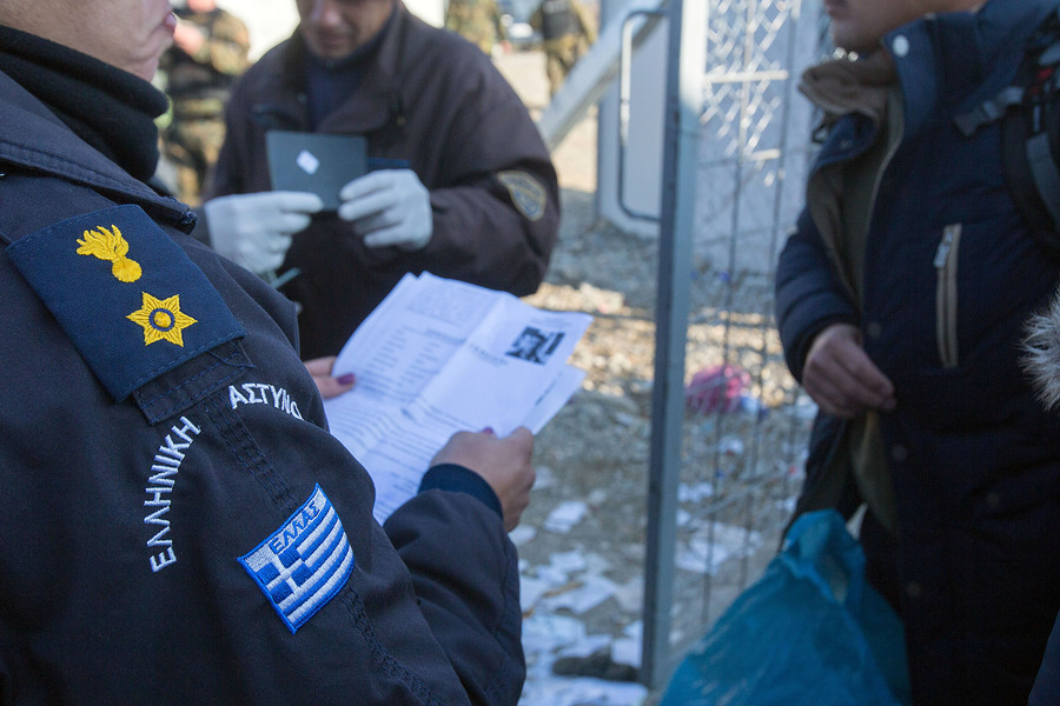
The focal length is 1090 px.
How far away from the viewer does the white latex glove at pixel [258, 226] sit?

1.67 metres.

